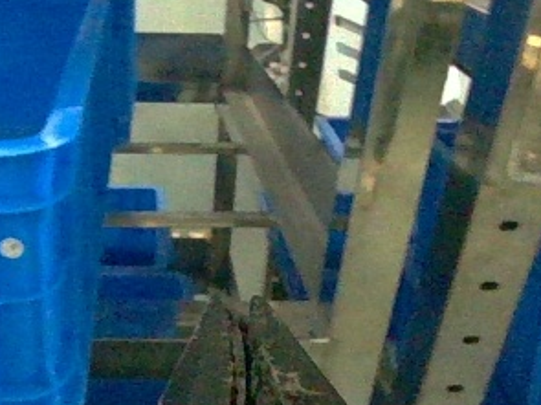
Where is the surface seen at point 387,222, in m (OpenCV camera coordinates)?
(0.068, 0.012, 0.451)

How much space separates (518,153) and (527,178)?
0.021 m

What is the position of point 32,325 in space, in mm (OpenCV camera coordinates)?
(-109, 57, 329)

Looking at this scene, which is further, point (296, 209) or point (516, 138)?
point (296, 209)

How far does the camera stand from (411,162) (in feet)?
1.397

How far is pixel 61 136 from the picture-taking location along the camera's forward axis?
0.974 feet

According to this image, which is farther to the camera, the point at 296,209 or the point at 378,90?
the point at 296,209

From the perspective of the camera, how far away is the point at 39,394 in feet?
1.126

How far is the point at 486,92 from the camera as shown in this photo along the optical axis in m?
0.451

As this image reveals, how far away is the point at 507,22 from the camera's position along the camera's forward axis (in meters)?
0.424

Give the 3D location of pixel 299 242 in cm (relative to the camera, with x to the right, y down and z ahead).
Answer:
(2.3, 3.5, 65.4)

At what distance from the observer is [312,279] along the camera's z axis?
58.5cm

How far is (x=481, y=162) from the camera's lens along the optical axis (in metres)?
0.468

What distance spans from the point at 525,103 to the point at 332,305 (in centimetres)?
19.6

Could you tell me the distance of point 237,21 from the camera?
1103 mm

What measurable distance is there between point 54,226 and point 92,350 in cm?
15.5

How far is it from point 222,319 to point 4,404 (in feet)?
0.953

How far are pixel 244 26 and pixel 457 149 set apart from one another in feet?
2.211

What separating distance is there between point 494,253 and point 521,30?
16.4cm

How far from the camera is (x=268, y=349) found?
0.087 metres
